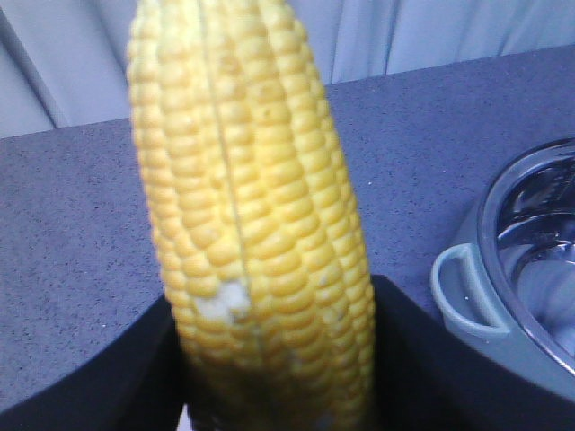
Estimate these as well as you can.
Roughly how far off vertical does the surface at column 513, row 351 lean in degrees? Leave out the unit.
1
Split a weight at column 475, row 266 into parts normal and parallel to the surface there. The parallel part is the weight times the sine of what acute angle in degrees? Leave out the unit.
54
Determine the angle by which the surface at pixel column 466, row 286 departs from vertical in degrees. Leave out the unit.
11
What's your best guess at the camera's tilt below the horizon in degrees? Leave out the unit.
54
